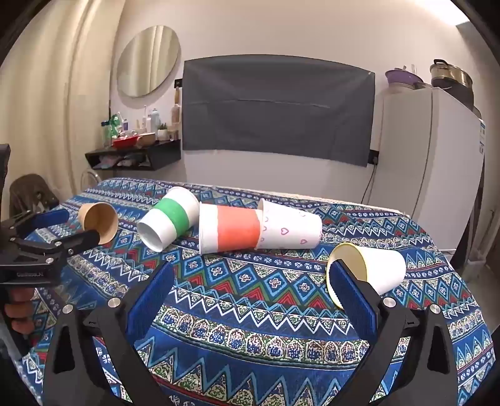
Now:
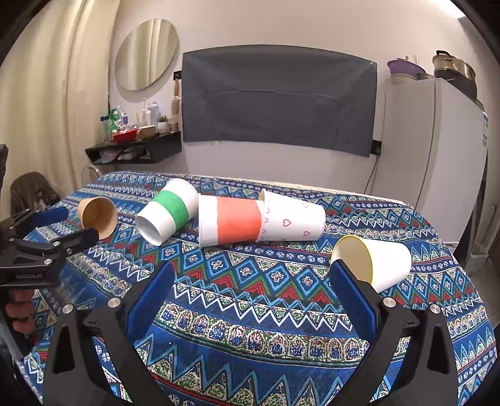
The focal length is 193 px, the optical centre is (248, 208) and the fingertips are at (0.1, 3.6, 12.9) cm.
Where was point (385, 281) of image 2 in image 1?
[379, 287]
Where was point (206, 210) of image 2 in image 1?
[207, 219]
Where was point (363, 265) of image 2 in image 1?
[358, 272]
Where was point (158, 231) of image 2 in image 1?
[160, 237]
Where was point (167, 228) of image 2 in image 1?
[168, 234]
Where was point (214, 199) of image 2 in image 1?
[215, 207]
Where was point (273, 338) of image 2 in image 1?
[271, 341]
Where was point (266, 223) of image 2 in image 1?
[264, 231]
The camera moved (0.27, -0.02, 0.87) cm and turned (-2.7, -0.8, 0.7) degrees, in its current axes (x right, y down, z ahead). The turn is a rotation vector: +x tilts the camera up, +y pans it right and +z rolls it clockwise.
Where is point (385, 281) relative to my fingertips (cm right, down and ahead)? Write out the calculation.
Same point in image 1: (379, 287)
Lens distortion: too large to triangulate
Depth by eye ≈ 14.7 cm
Right of the camera ≈ 13.7 cm
Down from the camera ≈ 7.3 cm
From the fingertips = (right, down, depth) - fingertips = (13.7, 7.3, 14.7) - (0.1, 3.6, 12.9) = (13.6, 3.7, 1.8) cm
Between the fingers? no
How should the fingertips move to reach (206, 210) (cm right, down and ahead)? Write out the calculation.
Same point in image 1: (207, 219)
Lens distortion: small
Corrected for the turn = (207, 219) rotated by (2.7, 0.8, -0.7) degrees = (210, 210)
Parallax in x = 210 - 206 = 4 px, too small to triangulate
Depth by eye ≈ 22.4 cm
Right of the camera = (x - centre x) * depth / focal length = (206 - 248) * 22.4 / 193 = -4.9 cm
Down from the camera = (y - centre y) * depth / focal length = (210 - 208) * 22.4 / 193 = 0.2 cm
From the fingertips = (right, down, depth) - fingertips = (-4.9, 0.2, 22.4) - (0.1, 3.6, 12.9) = (-5.0, -3.4, 9.5) cm
Between the fingers? no
